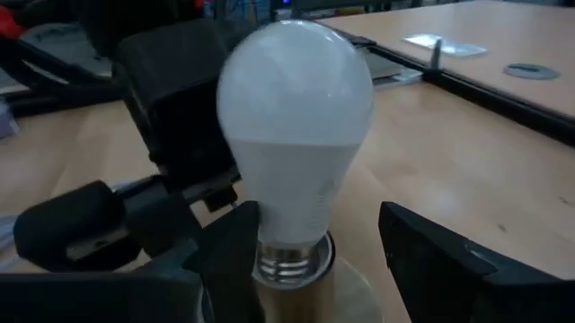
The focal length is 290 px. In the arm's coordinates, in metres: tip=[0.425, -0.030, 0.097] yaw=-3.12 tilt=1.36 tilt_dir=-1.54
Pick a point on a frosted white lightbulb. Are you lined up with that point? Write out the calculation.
Frosted white lightbulb: at (296, 88)
Where the gripper would land if it went straight down: (318, 213)
Offset right in the picture: about -0.005 m
Offset up in the picture: about -0.006 m, ignoring height (the point only appears above the landing spot because of the viewpoint)
Picture right, in the arm's axes = (cos(yaw), sin(yaw)) = (cos(-3.12), sin(-3.12)) = (-1.000, -0.022)
Picture up, in the arm's axes = (-sin(yaw), cos(yaw)) = (0.022, -1.000)
Move = offset right * picture right + offset up * picture up = -0.005 * (-1.000, -0.022) + (-0.006) * (0.022, -1.000) = (0.005, 0.006) m
Target = tip + move = (0.425, -0.030) + (0.005, 0.006) = (0.430, -0.024) m
Distance to move = sqrt(0.005^2 + 0.006^2) = 0.008 m
Lined up (within 0.02 m)? 0.008 < 0.02, so yes
